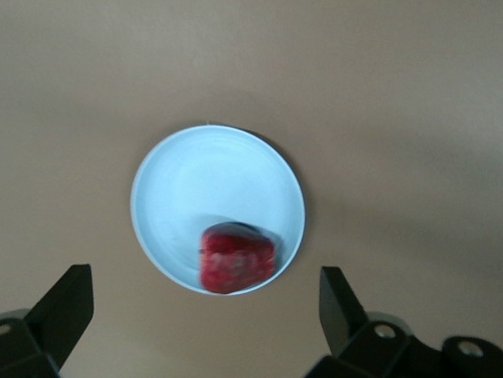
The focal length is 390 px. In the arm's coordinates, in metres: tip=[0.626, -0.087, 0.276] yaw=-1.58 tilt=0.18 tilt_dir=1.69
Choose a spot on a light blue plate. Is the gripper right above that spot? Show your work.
Light blue plate: pixel (210, 176)
Spot straight below the gripper: (264, 172)
Gap right in the image ≈ -0.062 m
Gap up in the image ≈ -0.007 m
Image right, in the arm's axes = (cos(yaw), sin(yaw)) = (cos(-1.58), sin(-1.58)) = (-0.009, -1.000)
Image up, in the arm's axes = (-sin(yaw), cos(yaw)) = (1.000, -0.009)
Move = gap right × image right + gap up × image up = -0.062 × (-0.009, -1.000) + (-0.007) × (1.000, -0.009) = (-0.006, 0.062) m
New position = tip + move = (0.626, -0.087) + (-0.006, 0.062) = (0.620, -0.025) m
Length of the move = √((-0.006)² + 0.062²) = 0.062 m
Lined up (within 0.02 m)? 0.062 ≥ 0.02, so no
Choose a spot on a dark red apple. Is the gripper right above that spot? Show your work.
Dark red apple: pixel (237, 253)
Spot straight below the gripper: (264, 172)
Gap right in the image ≈ -0.025 m
Gap up in the image ≈ -0.080 m
Image right, in the arm's axes = (cos(yaw), sin(yaw)) = (cos(-1.58), sin(-1.58)) = (-0.009, -1.000)
Image up, in the arm's axes = (-sin(yaw), cos(yaw)) = (1.000, -0.009)
Move = gap right × image right + gap up × image up = -0.025 × (-0.009, -1.000) + (-0.080) × (1.000, -0.009) = (-0.080, 0.026) m
New position = tip + move = (0.626, -0.087) + (-0.080, 0.026) = (0.546, -0.061) m
Length of the move = √((-0.080)² + 0.026²) = 0.084 m
Lined up (within 0.02 m)? 0.084 ≥ 0.02, so no
